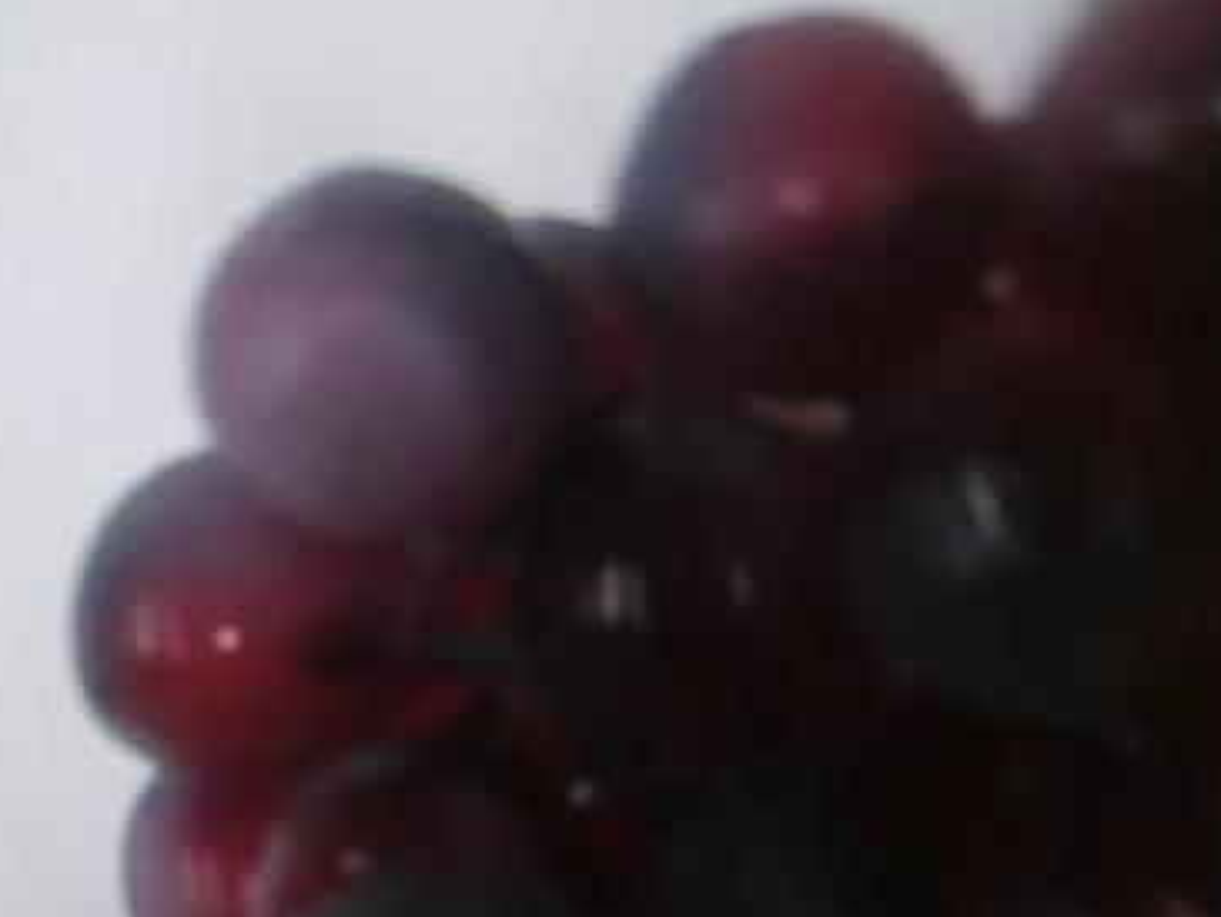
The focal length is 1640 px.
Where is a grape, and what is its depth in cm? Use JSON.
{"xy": [389, 356], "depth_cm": 8.2}
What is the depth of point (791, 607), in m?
0.085
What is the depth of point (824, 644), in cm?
8.6
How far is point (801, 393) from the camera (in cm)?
9.0
